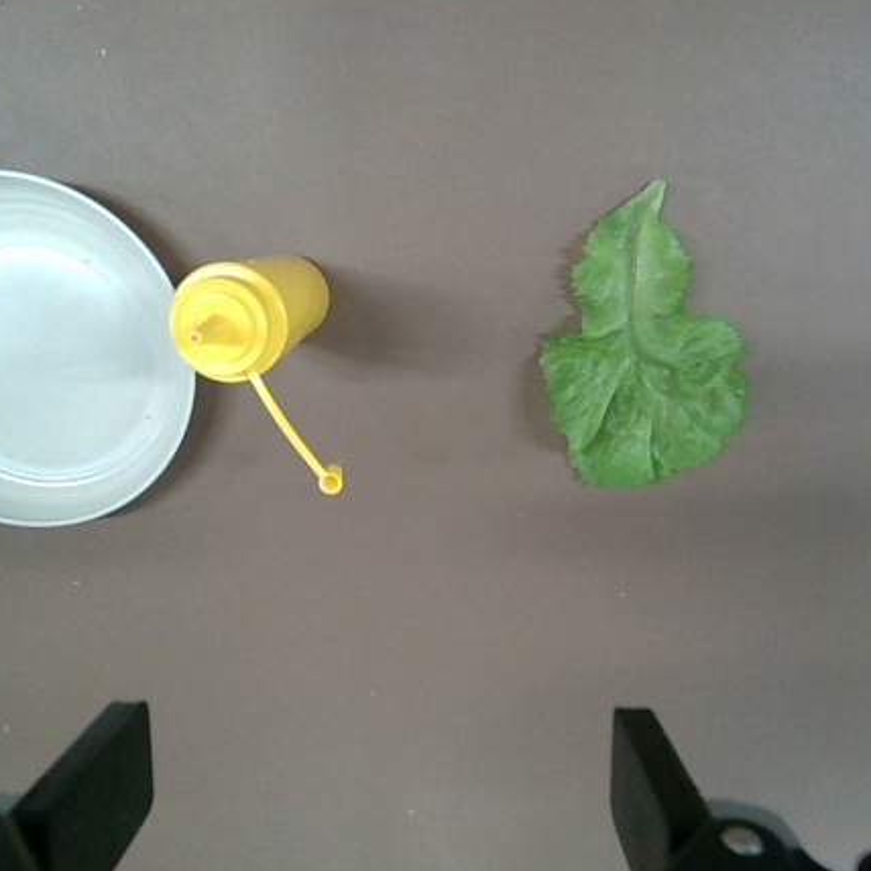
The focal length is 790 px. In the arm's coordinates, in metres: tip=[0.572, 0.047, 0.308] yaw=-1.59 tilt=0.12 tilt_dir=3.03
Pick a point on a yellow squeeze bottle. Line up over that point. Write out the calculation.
Yellow squeeze bottle: at (239, 314)
Where the gripper would land: (422, 415)
Offset right in the image ≈ -0.065 m
Offset up in the image ≈ 0.072 m
Image right, in the arm's axes = (cos(yaw), sin(yaw)) = (cos(-1.59), sin(-1.59)) = (-0.019, -1.000)
Image up, in the arm's axes = (-sin(yaw), cos(yaw)) = (1.000, -0.019)
Move = offset right * image right + offset up * image up = -0.065 * (-0.019, -1.000) + 0.072 * (1.000, -0.019) = (0.073, 0.064) m
Goal = tip + move = (0.572, 0.047) + (0.073, 0.064) = (0.645, 0.111) m
Distance to move = sqrt(0.073^2 + 0.064^2) = 0.097 m
Lined up to begin with (within 0.02 m)? 0.097 >= 0.02, so no
